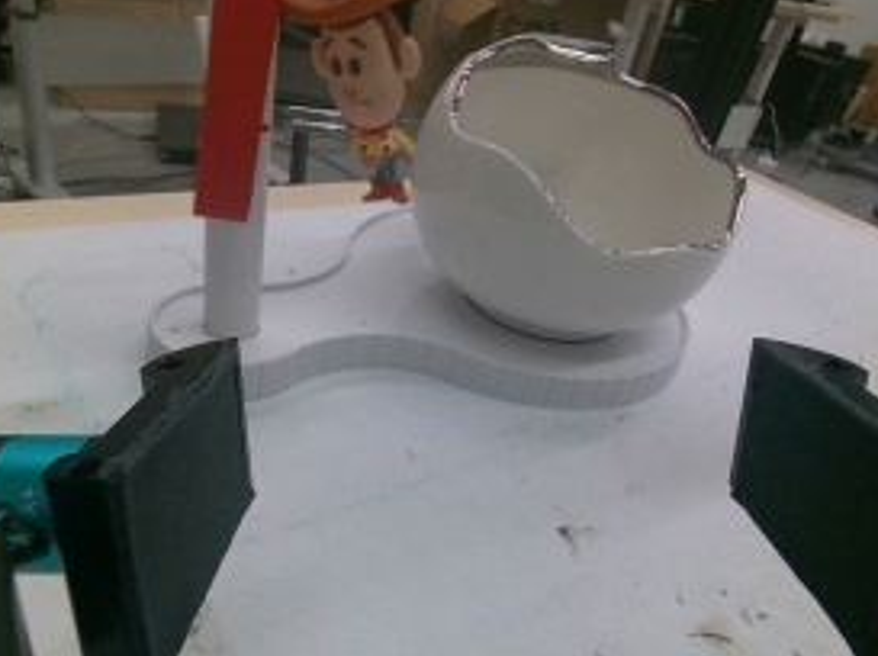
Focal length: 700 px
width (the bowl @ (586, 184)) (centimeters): 12.4
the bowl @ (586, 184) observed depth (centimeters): 33.0
